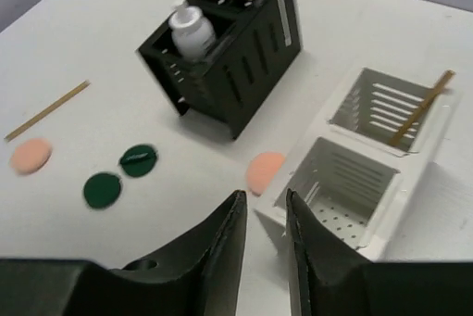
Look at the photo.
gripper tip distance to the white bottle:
31.4 cm
